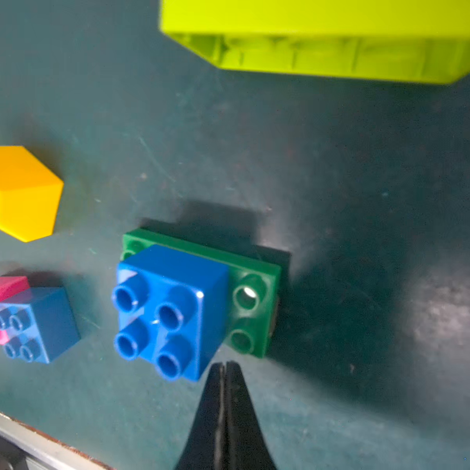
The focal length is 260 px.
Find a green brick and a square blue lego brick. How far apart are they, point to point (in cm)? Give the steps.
Green brick: pixel (250, 325), depth ≈ 9.3 cm
Square blue lego brick: pixel (33, 317), depth ≈ 13.4 cm
Difference across the image ≈ 10.6 cm
Depth difference = 13.4 - 9.3 = 4.1 cm
Straight-line distance = sqrt(difference across the image^2 + depth difference^2) = sqrt(10.6^2 + 4.1^2) = 11.4 cm
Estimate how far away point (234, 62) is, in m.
0.083
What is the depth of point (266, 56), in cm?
7.8
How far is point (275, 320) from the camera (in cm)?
10.1
